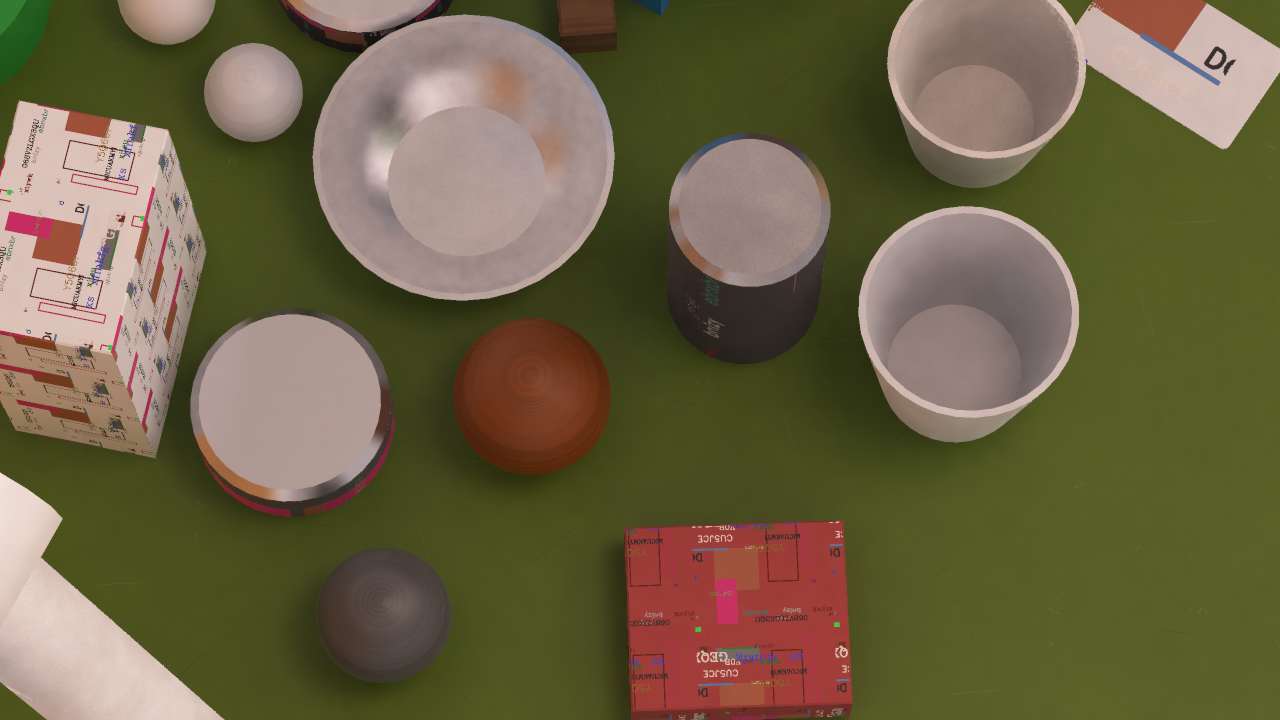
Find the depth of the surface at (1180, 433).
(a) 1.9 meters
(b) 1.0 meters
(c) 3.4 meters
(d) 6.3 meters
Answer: a
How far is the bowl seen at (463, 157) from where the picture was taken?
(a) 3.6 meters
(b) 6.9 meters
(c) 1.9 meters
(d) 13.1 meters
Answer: c
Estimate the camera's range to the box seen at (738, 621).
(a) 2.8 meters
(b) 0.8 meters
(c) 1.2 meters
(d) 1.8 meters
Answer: d
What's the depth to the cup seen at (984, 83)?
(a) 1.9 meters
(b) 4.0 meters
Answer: a
